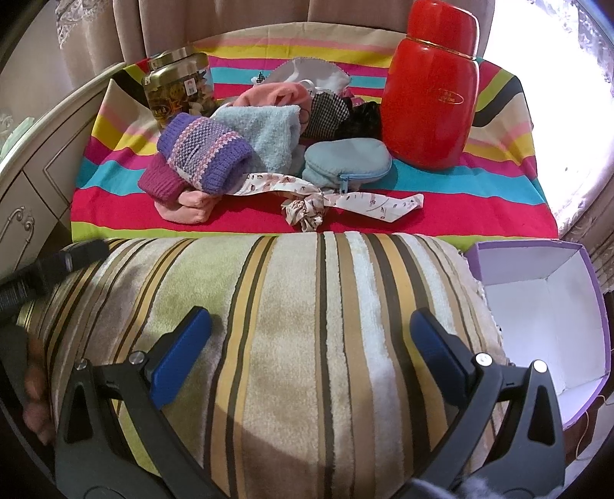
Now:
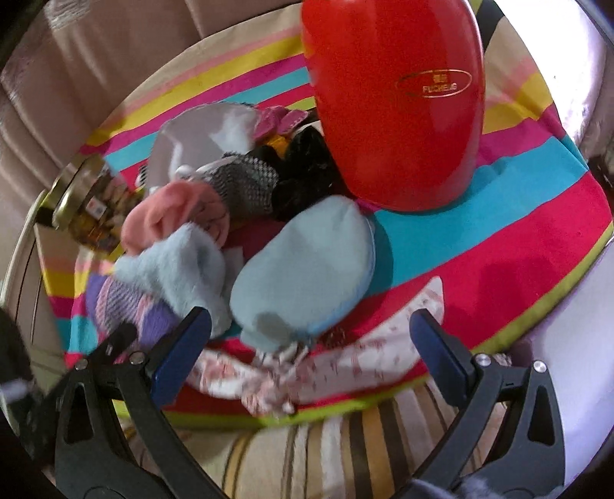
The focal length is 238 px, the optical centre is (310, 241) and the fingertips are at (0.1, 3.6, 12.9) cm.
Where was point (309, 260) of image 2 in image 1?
[356, 153]
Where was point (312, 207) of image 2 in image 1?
[361, 138]
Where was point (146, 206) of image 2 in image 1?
[275, 85]
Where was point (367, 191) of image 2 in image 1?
[394, 145]
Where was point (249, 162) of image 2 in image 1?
[338, 100]
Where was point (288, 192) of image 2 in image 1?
[350, 125]
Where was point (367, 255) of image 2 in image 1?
[387, 163]
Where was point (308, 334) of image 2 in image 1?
[348, 177]
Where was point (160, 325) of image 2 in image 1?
[245, 149]
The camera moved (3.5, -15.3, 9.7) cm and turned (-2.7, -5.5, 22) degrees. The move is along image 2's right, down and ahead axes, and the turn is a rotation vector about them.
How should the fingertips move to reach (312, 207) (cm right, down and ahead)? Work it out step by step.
In image 1: (361, 138)
Lens distortion: too large to triangulate
Depth ≈ 19.5 cm
Right of the camera = (x − centre x) × depth ÷ focal length = (312 − 310) × 19.5 ÷ 238 = 0.2 cm
Down from the camera = (y − centre y) × depth ÷ focal length = (207 − 241) × 19.5 ÷ 238 = -2.8 cm
Offset = (right, down, depth) − fingertips = (0.2, -2.8, 19.5) − (0.1, 3.6, 12.9) = (0.1, -6.4, 6.6) cm
Between the fingers? no
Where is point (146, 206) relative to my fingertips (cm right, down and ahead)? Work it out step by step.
In image 1: (275, 85)
Lens distortion: too large to triangulate
Depth ≈ 15.4 cm
Right of the camera ≈ -13.0 cm
Down from the camera ≈ -2.8 cm
Offset = (right, down, depth) − fingertips = (-13.0, -2.8, 15.4) − (0.1, 3.6, 12.9) = (-13.1, -6.4, 2.5) cm
Between the fingers? no
